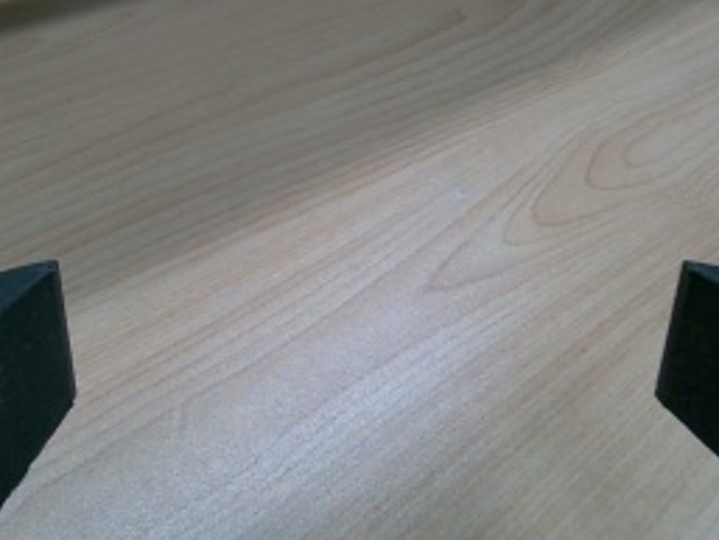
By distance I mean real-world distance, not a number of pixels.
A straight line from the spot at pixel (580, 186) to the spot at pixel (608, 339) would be 6 cm long.
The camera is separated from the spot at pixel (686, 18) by 28 cm.
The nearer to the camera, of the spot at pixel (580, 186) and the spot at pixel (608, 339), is the spot at pixel (608, 339).
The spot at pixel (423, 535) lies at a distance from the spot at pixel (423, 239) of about 8 cm.
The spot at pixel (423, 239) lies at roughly 16 cm from the camera.
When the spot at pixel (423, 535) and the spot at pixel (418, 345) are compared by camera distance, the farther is the spot at pixel (418, 345).
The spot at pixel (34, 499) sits 10 cm from the camera.
